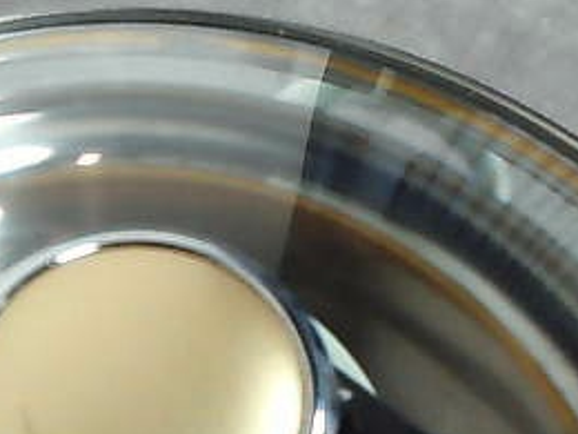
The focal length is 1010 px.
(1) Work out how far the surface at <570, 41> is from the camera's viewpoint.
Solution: 19.5 inches.
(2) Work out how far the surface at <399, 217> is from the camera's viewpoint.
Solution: 7.9 inches.
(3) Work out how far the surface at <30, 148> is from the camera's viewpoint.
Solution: 8.0 inches.
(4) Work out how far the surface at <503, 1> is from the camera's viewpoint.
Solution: 20.0 inches.
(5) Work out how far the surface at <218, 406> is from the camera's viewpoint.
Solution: 4.0 inches.
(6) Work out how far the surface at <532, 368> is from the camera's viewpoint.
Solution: 7.3 inches.
